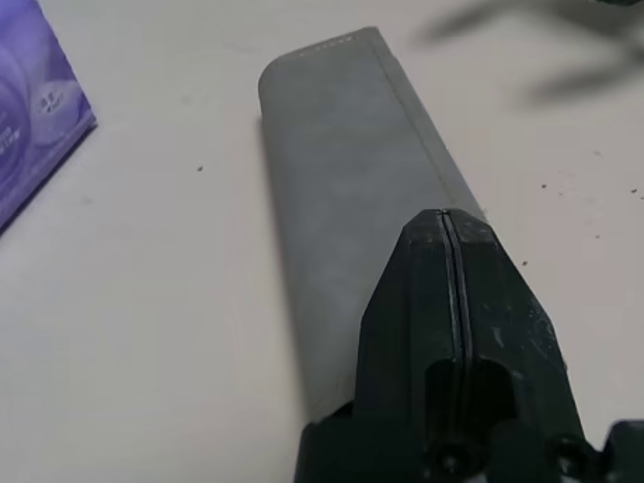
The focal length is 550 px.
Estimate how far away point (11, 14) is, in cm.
19.5
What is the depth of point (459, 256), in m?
0.10
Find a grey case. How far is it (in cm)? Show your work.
Pixel: (359, 159)
Endpoints: (279, 234), (474, 201)
Apparent size = √((474 − 279)² + (234 − 201)²) = 198 px
Physical size ≈ 5.8 cm
Distance from the camera = focal length × physical size ÷ apparent size = 550 × 5.8 ÷ 198 = 16.1 cm
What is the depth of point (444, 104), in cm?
24.8
